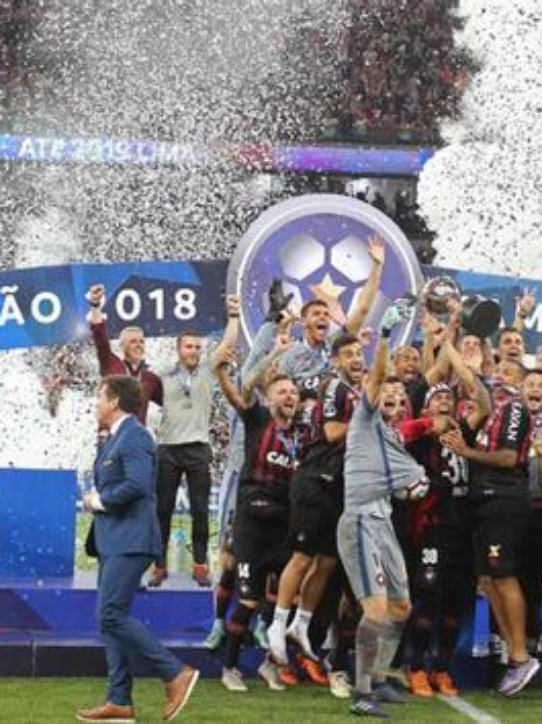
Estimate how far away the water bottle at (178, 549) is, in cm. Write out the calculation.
Endpoints: (179, 528), (180, 571)
Physical span: about 32.6 cm
Apparent span = sqrt((180 - 179)^2 + (571 - 528)^2) = 43 px
Focal length: about 2280 px
Distance = focal length * physical span / apparent span = 2280 * 32.6 / 43 = 1728.6 cm
